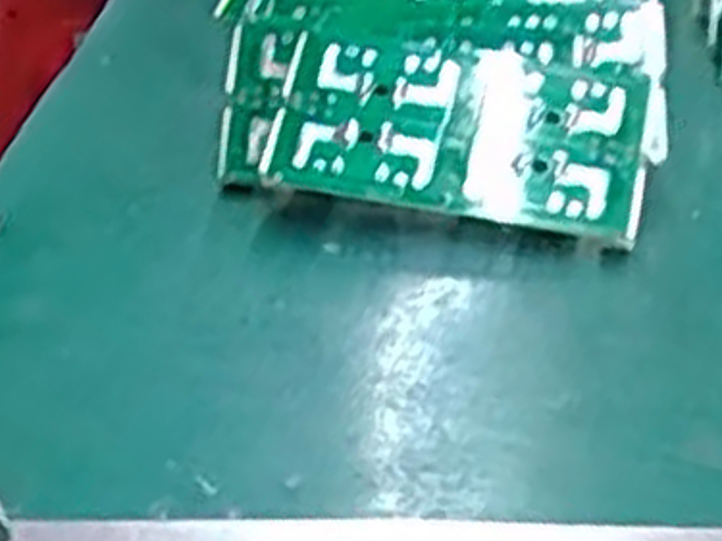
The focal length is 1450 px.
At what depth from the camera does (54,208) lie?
0.435 metres

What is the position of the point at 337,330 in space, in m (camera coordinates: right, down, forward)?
(-0.006, 0.015, 0.376)

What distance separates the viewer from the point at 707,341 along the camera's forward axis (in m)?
0.364

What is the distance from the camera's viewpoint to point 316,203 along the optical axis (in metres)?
0.435

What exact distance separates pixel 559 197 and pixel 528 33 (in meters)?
0.057

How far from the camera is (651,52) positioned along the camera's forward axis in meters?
0.449

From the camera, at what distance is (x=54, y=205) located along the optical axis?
437 mm

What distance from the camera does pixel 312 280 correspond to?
0.398 m

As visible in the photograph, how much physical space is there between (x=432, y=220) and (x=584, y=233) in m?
0.045

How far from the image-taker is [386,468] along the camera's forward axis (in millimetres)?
335

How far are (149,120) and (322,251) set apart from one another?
0.126 meters

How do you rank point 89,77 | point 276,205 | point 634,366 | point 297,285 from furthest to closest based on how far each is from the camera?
point 89,77
point 276,205
point 297,285
point 634,366

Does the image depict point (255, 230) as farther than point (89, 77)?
No

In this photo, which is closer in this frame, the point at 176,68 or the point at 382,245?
the point at 382,245

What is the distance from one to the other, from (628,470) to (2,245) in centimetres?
19.5

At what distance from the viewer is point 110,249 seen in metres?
0.412

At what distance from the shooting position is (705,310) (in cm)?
37.7

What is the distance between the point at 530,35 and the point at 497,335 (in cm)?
10.9

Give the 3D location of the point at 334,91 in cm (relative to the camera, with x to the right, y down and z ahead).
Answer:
(-0.8, -5.3, 42.6)

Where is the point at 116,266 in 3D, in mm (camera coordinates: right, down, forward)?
(-68, -1, 402)

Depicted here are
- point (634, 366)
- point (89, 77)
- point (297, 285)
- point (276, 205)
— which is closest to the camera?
point (634, 366)

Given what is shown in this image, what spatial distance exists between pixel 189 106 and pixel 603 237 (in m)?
0.178
